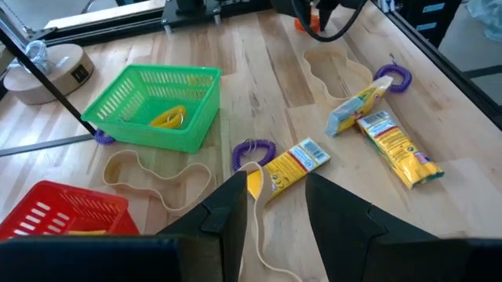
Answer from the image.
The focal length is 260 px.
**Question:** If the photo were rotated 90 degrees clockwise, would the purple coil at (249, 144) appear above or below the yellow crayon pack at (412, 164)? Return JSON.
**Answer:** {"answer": "above"}

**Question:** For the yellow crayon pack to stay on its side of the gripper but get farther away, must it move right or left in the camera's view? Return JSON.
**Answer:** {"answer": "right"}

